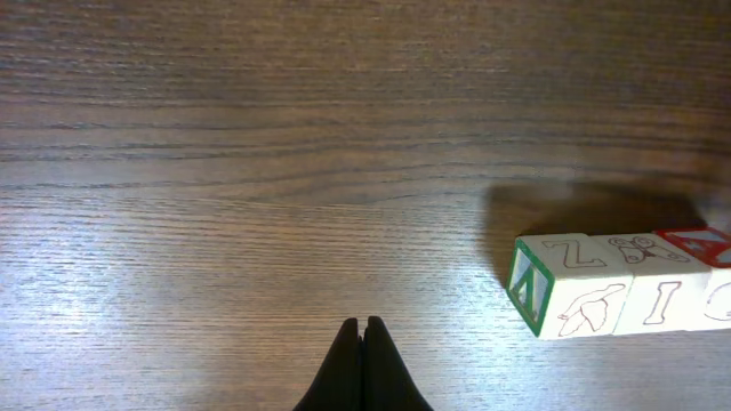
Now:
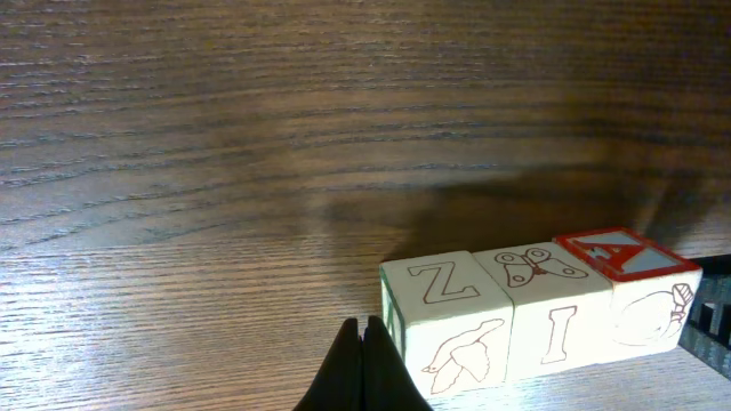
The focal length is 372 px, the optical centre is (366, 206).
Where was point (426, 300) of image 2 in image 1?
[566, 265]
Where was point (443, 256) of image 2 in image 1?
[567, 235]
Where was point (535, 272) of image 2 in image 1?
[645, 254]
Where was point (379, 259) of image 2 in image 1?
[517, 233]
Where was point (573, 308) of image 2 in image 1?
[678, 283]
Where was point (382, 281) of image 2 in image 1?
[518, 250]
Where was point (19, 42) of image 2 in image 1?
[314, 52]
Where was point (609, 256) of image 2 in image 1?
[703, 248]
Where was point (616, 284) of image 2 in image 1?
[713, 269]
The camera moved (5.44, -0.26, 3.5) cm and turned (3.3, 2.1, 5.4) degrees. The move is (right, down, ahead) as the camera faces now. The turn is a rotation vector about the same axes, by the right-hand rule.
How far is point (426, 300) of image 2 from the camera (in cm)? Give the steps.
Match in image 1: (566, 265)
Lens distortion: small
Without the rotation = (566, 265) rotated by (-3.3, -2.1, -5.4) degrees = (556, 267)
Parallax in x = 556 - 426 = 130 px
Pixels from centre = 556 - 366 = 190 px
Depth = (focal length × move right - pixels from centre × move ahead) / parallax = (372 × 5.44 - 190 × 3.5) / 130 = (2023.68 - 665) / 130 = 1358.68 / 130 = 10.5 cm
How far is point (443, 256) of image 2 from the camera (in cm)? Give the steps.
Match in image 1: (567, 235)
Lens distortion: small
Without the rotation = (567, 235) rotated by (-3.3, -2.1, -5.4) degrees = (553, 238)
Parallax in x = 553 - 443 = 110 px
Pixels from centre = 553 - 366 = 187 px
Depth = (focal length × move right - pixels from centre × move ahead) / parallax = (372 × 5.44 - 187 × 3.5) / 110 = (2023.68 - 654.5) / 110 = 1369.18 / 110 = 12.4 cm
